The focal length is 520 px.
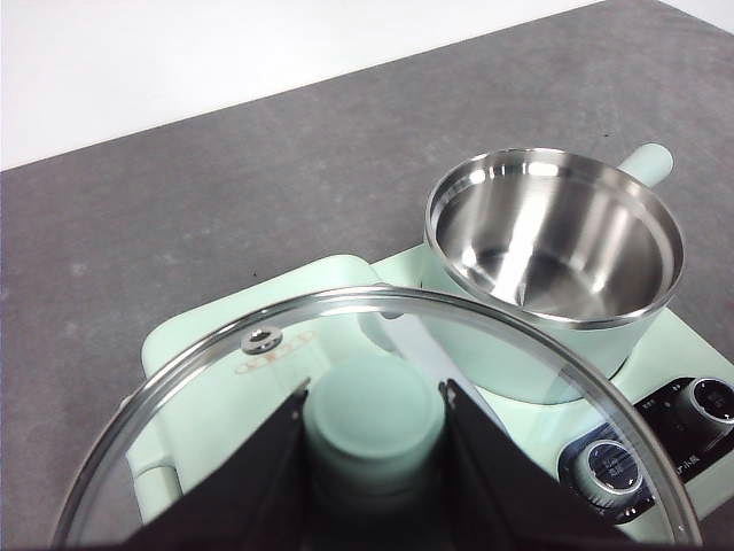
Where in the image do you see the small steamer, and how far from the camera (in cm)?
(554, 269), 40.1 cm

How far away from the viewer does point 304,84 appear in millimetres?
710

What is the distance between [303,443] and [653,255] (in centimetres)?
30.9

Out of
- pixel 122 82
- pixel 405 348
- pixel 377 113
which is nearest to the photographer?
pixel 405 348

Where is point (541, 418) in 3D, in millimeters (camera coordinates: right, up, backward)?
(103, -89, -325)

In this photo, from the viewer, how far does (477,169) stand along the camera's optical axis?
365 mm

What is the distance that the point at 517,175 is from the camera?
0.378m

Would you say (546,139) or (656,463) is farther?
(546,139)

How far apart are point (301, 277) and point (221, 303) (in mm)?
57

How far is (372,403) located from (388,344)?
119 mm

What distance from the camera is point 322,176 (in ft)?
1.912

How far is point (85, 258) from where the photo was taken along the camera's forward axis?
0.499 metres

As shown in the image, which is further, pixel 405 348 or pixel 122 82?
pixel 122 82

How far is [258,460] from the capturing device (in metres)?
0.087

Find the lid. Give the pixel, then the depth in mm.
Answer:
[343,380], 111 mm

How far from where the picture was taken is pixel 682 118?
65.9 centimetres

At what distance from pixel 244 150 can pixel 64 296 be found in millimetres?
253

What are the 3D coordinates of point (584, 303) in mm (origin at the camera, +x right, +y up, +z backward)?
(155, -21, -387)

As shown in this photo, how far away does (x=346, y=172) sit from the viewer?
58.7 cm
